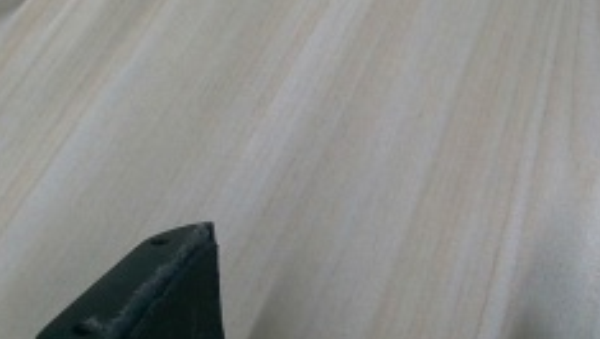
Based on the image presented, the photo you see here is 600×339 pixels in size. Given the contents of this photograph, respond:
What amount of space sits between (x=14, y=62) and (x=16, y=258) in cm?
5.3

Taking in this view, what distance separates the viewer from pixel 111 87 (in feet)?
0.488

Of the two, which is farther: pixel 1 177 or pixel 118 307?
pixel 1 177

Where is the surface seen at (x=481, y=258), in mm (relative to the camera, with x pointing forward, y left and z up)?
(123, -42, -21)

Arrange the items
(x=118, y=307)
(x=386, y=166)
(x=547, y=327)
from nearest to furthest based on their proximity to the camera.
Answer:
(x=118, y=307) < (x=547, y=327) < (x=386, y=166)

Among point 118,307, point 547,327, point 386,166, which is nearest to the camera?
point 118,307

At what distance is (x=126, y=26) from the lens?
6.20 inches

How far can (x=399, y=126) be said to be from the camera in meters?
0.140

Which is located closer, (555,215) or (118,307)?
(118,307)

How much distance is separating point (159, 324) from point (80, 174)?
7.3 cm

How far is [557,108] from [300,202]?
0.073 meters

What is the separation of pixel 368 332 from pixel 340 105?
58 mm

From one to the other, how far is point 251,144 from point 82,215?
41 millimetres

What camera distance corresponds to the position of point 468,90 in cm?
14.4

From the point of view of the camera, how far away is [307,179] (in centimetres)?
13.4

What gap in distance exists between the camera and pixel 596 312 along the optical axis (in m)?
0.115

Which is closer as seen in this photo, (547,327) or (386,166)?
(547,327)

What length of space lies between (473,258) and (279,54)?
7.3 centimetres

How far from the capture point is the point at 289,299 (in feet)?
0.398

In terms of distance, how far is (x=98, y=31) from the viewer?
0.157 m

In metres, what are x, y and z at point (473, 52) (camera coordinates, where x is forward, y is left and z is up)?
(0.150, -0.048, 0.032)

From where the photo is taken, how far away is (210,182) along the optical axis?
5.33 inches

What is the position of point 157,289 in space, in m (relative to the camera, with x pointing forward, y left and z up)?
(0.076, 0.019, -0.016)
